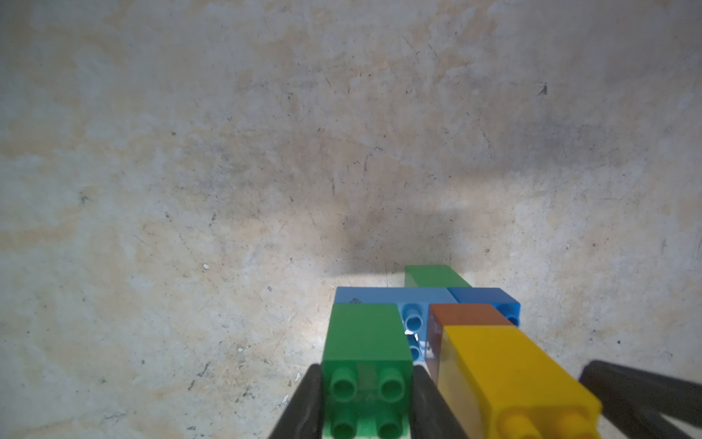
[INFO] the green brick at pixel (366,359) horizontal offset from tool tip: 0.2cm to the right
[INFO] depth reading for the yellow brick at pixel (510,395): 6.7cm
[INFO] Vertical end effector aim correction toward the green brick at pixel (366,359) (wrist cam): Up
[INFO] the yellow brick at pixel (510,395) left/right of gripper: Right
